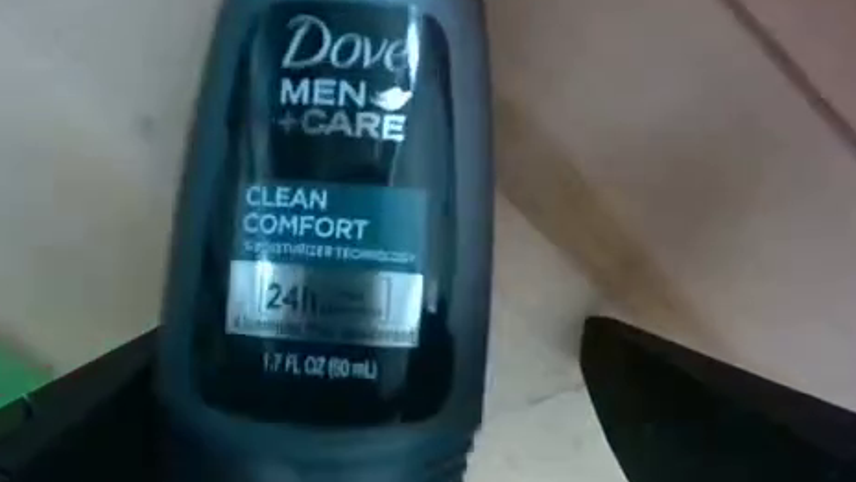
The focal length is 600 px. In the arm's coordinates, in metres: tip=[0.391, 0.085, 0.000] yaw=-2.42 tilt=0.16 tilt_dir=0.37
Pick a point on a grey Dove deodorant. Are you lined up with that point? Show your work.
Grey Dove deodorant: pixel (318, 215)
Spot straight below the gripper: (403, 354)
Gap right in the image ~ -0.011 m
Gap up in the image ~ 0.032 m
Image right, in the arm's axes = (cos(yaw), sin(yaw)) = (cos(-2.42), sin(-2.42)) = (-0.751, -0.661)
Image up, in the arm's axes = (-sin(yaw), cos(yaw)) = (0.661, -0.751)
Move = gap right * image right + gap up * image up = -0.011 * (-0.751, -0.661) + 0.032 * (0.661, -0.751) = (0.029, -0.017) m
Target = tip + move = (0.391, 0.085) + (0.029, -0.017) = (0.420, 0.068) m
Distance to move = sqrt(0.029**2 + (-0.017)**2) = 0.034 m
Lined up (within 0.02 m)? 0.034 >= 0.02, so no
